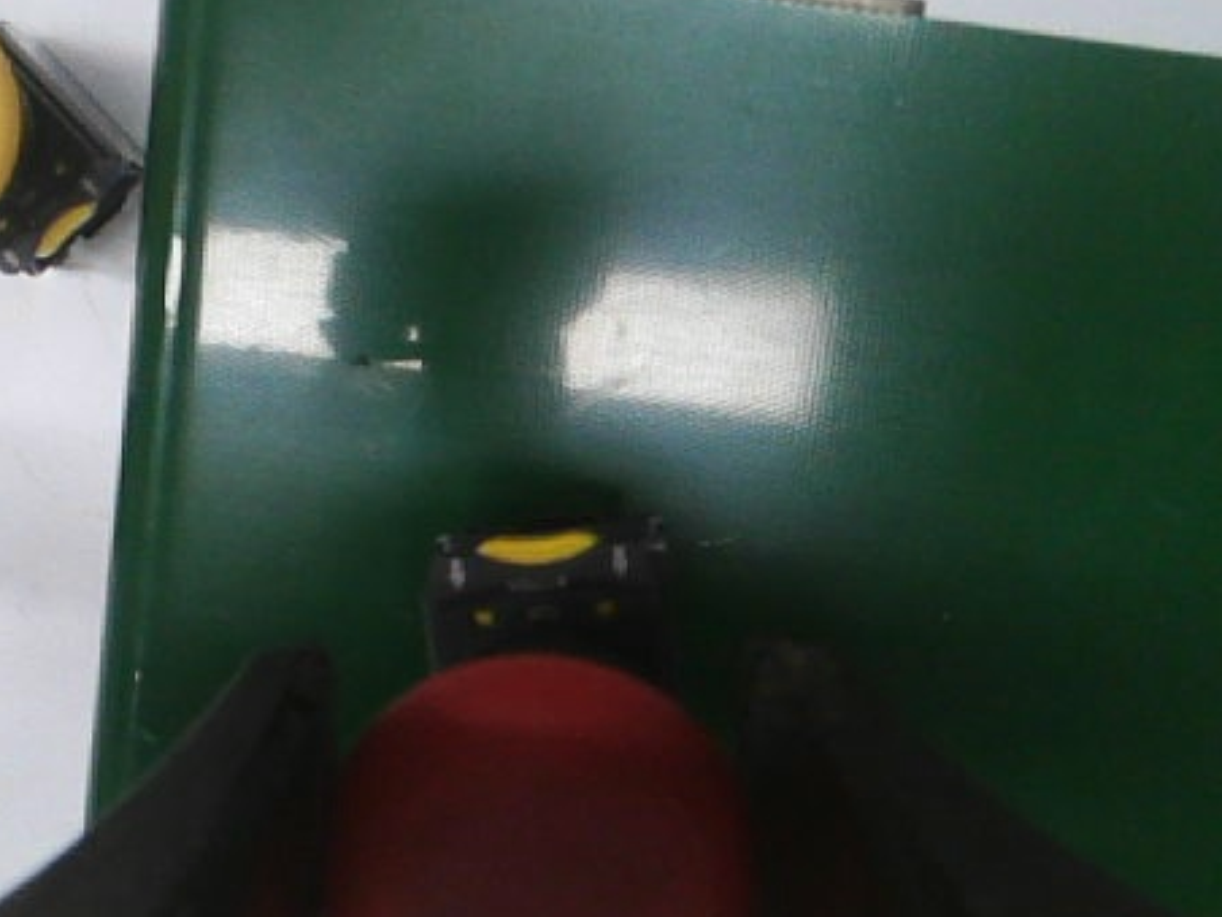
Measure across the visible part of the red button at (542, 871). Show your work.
Actual size ~ 3.7 cm
Edge pixels: (331, 871), (747, 871)
Size in pixels = 747 - 331 = 416 px
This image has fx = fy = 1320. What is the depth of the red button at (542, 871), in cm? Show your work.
Distance from the camera = focal length * actual size / size in pixels = 1320 * 3.7 / 416 = 11.7 cm
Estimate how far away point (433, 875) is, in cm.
11.6
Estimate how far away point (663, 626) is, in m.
0.153
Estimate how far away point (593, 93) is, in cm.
19.4
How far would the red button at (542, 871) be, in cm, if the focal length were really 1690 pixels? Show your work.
Distance from the camera = focal length * actual size / size in pixels = 1690 * 3.7 / 416 = 15.0 cm
